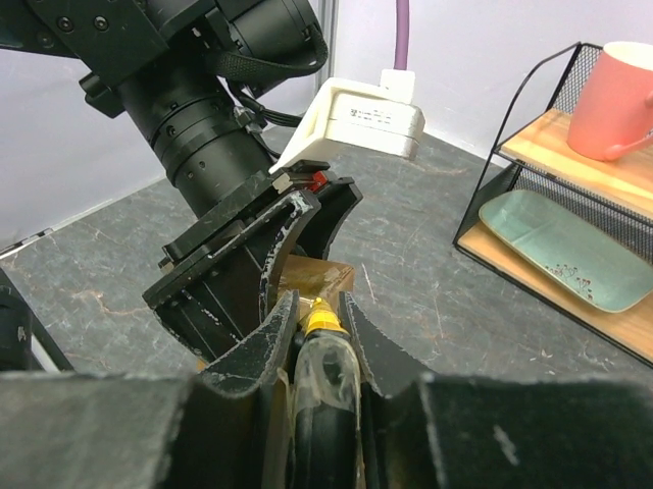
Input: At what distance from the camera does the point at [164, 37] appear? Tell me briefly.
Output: Somewhere near 19.2 centimetres.
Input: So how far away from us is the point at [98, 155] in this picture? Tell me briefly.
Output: About 62.2 centimetres.
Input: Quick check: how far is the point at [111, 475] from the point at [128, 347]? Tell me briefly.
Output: Close to 46.1 centimetres.
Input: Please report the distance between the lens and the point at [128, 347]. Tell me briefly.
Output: Somewhere near 43.4 centimetres.
